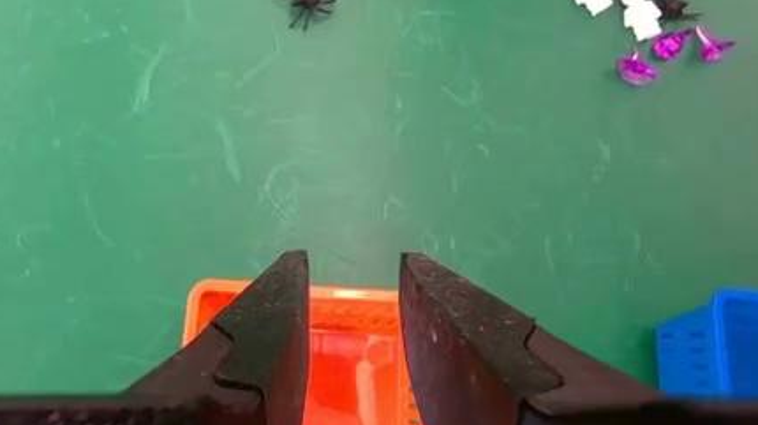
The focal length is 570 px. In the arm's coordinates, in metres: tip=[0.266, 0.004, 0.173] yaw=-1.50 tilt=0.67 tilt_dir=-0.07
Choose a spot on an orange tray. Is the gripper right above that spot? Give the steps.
Orange tray: at (342, 401)
Spot straight below the gripper: (289, 329)
Error right in the image ≈ 0.025 m
Error up in the image ≈ -0.034 m
Image right, in the arm's axes = (cos(yaw), sin(yaw)) = (cos(-1.50), sin(-1.50)) = (0.071, -0.997)
Image up, in the arm's axes = (-sin(yaw), cos(yaw)) = (0.997, 0.071)
Move = error right · image right + error up · image up = 0.025 · (0.071, -0.997) + (-0.034) · (0.997, 0.071) = (-0.032, -0.027) m
Goal = tip + move = (0.266, 0.004) + (-0.032, -0.027) = (0.234, -0.023) m
Distance to move = √((-0.032)² + (-0.027)²) = 0.042 m
Lined up (within 0.02 m)? 0.042 ≥ 0.02, so no
